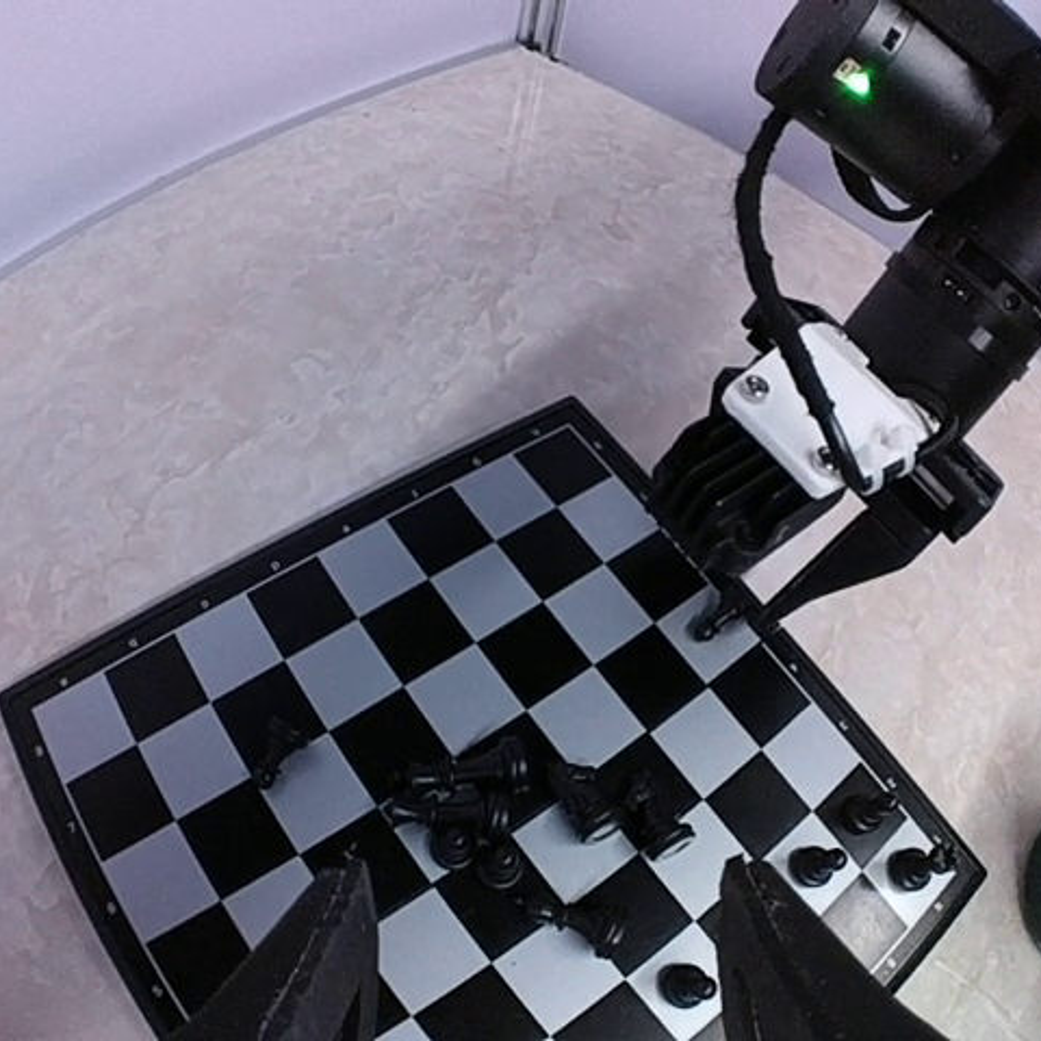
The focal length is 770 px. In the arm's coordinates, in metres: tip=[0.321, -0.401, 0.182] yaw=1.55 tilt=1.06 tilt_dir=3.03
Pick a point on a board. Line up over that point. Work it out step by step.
Board: at (502, 595)
Going straight down, the gripper lands at: (471, 949)
Error right in the picture ≈ 0.008 m
Error up in the picture ≈ 0.131 m
Picture right, in the arm's axes = (cos(yaw), sin(yaw)) = (cos(1.55), sin(1.55)) = (0.021, 1.000)
Picture up, in the arm's axes = (-sin(yaw), cos(yaw)) = (-1.000, 0.021)
Move = error right * picture right + error up * picture up = 0.008 * (0.021, 1.000) + 0.131 * (-1.000, 0.021) = (-0.131, 0.011) m
Target = tip + move = (0.321, -0.401) + (-0.131, 0.011) = (0.190, -0.390) m
Distance to move = sqrt((-0.131)^2 + 0.011^2) = 0.131 m
Lined up to begin with (within 0.02 m)? 0.131 >= 0.02, so no
